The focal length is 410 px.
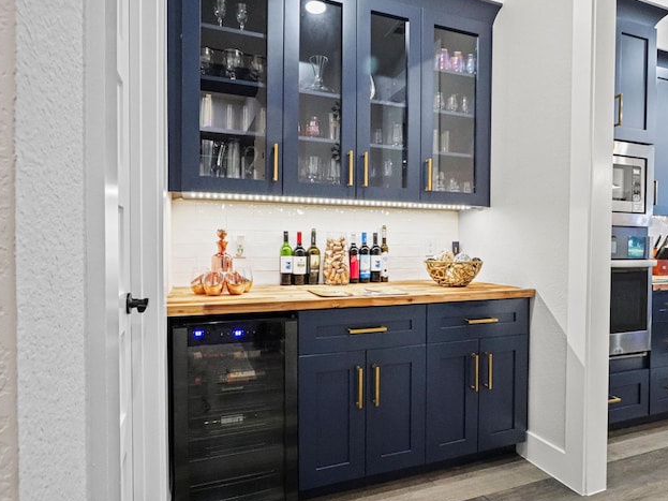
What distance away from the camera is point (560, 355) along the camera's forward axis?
210 centimetres

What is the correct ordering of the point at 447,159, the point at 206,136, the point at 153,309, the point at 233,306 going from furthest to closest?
the point at 447,159
the point at 206,136
the point at 233,306
the point at 153,309

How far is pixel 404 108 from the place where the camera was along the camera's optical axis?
7.78 ft

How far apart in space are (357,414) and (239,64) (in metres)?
1.79

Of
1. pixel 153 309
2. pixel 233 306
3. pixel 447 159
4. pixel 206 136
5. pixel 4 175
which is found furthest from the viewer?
pixel 447 159

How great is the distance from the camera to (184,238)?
2225mm

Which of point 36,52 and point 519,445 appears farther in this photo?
point 519,445

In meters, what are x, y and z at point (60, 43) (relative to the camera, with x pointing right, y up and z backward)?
(-0.23, 0.17, -0.34)

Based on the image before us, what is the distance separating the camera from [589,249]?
195 centimetres

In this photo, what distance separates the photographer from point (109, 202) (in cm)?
52

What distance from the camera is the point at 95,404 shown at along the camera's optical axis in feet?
1.42

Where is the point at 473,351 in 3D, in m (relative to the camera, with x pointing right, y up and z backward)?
(0.73, -0.53, -2.14)

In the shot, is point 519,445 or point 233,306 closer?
point 233,306

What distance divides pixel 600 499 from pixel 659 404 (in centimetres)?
120

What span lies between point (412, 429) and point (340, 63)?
193 cm

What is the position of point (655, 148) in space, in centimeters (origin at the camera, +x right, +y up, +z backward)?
(238, 75, -303)

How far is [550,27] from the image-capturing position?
2174 mm

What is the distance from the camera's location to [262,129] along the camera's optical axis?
6.79ft

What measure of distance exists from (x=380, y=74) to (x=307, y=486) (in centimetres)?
214

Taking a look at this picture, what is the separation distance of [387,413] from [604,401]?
42.3 inches

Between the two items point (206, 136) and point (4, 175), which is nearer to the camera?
point (4, 175)

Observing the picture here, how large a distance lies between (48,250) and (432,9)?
8.54ft

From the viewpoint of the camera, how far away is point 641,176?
2.62m
